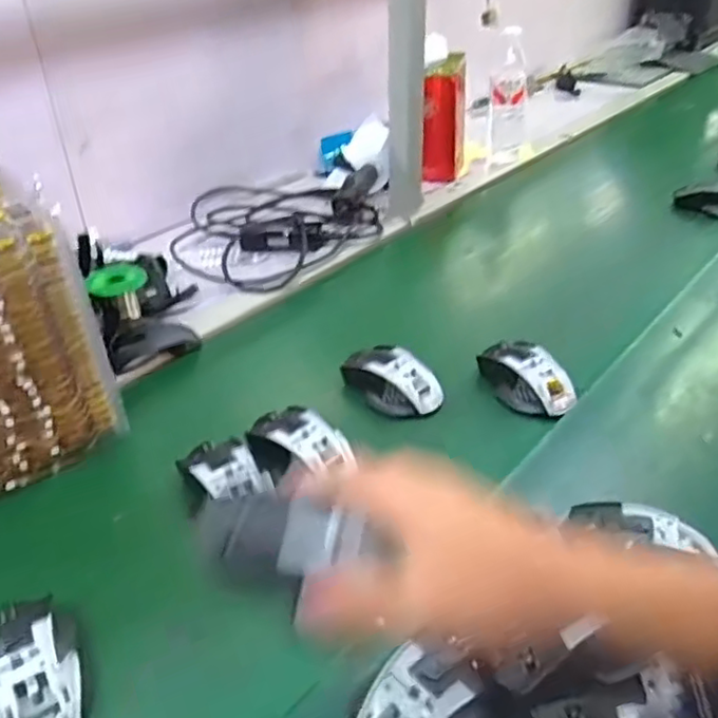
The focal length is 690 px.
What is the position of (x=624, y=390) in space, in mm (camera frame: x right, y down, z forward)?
(279, 33, 728)

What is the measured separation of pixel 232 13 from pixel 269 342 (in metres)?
0.524

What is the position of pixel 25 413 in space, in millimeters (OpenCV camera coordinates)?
(-292, 48, 608)

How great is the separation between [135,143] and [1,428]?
57.6 cm

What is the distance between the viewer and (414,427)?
2.374ft

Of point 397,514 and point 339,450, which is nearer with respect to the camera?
point 397,514

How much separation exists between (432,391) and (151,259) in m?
0.458

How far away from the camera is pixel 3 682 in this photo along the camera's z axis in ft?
1.469

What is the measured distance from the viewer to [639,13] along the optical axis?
7.766ft

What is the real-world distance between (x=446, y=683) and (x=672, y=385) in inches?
17.90

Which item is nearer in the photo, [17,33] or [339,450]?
[339,450]

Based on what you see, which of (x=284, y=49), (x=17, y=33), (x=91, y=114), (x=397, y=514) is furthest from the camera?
(x=284, y=49)

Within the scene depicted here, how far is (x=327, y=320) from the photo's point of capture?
1.254 m

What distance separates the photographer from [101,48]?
93.7 cm

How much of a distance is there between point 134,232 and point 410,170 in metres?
0.442

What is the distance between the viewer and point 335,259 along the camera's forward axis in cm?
100.9

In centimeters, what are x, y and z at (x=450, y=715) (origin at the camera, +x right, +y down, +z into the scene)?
(5.5, 21.4, 41.6)

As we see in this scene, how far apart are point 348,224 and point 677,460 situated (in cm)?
59.4

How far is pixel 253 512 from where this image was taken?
0.352 meters

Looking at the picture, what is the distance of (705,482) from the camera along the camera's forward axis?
0.639 metres

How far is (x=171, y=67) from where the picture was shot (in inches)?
40.80

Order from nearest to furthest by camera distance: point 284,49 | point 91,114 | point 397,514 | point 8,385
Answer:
point 397,514 < point 8,385 < point 91,114 < point 284,49
